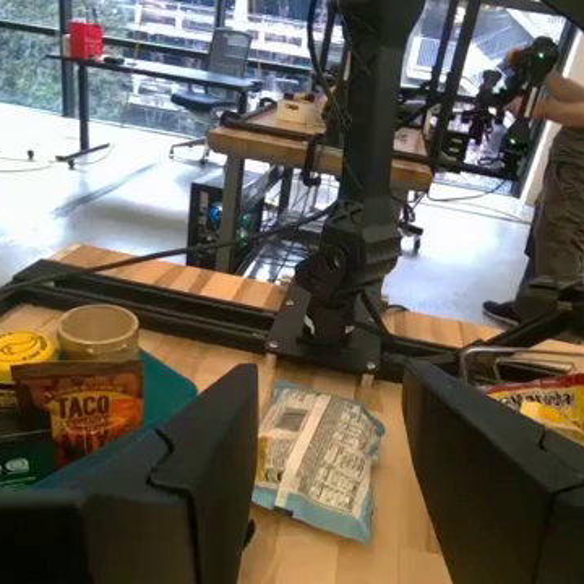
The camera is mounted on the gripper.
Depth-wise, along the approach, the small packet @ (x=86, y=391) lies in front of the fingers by 8.5 inches.
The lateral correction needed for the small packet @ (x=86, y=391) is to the left.
